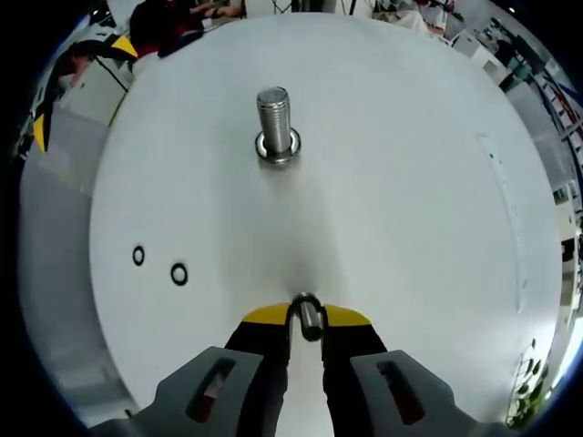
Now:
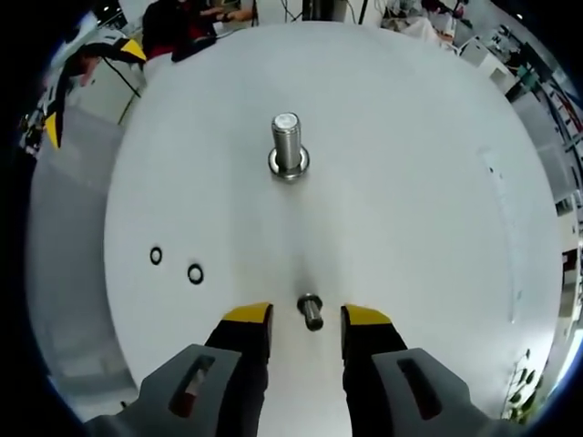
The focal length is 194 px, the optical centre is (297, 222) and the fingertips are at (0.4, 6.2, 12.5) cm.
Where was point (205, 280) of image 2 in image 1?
[190, 280]
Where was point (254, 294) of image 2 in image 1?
[245, 295]
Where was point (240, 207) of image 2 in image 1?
[226, 198]
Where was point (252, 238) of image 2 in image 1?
[239, 232]
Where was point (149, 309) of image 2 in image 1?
[136, 314]
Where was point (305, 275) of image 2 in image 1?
[299, 272]
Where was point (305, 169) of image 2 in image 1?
[296, 153]
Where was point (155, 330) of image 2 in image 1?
[142, 335]
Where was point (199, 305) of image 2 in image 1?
[184, 308]
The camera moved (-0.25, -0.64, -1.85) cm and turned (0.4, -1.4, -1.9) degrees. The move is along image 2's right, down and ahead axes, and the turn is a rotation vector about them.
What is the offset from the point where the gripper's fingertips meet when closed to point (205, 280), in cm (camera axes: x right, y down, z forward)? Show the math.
Same point in image 1: (190, 280)
Lens distortion: too large to triangulate
Estimated depth ~ 15.4 cm
Right of the camera ~ -8.3 cm
Down from the camera ~ 5.2 cm
From the fingertips = (right, down, depth) - fingertips = (-8.3, 5.2, 15.4) - (0.4, 6.2, 12.5) = (-8.7, -1.0, 2.9) cm
If I closed now, would that point be between the fingertips? no
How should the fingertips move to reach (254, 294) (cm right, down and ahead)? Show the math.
Same point in image 1: (245, 295)
Lens distortion: small
Corrected for the turn = (245, 295) rotated by (-0.4, 1.4, 1.9) degrees = (248, 294)
Parallax in x = 248 - 254 = -6 px, too small to triangulate
Estimated depth ~ 15.2 cm
Right of the camera ~ -3.6 cm
Down from the camera ~ 6.1 cm
From the fingertips = (right, down, depth) - fingertips = (-3.6, 6.1, 15.2) - (0.4, 6.2, 12.5) = (-4.0, -0.1, 2.7) cm
If I closed now, would that point be between the fingertips? no
